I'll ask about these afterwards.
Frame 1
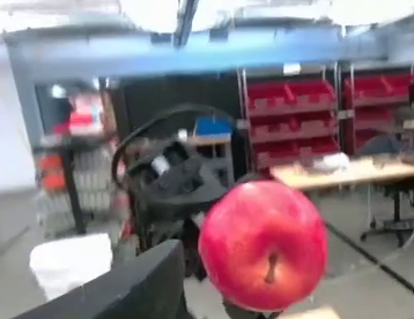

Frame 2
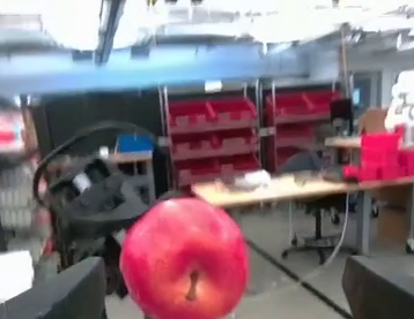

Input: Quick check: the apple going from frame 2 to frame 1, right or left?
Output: right
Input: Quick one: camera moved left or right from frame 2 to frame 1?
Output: left
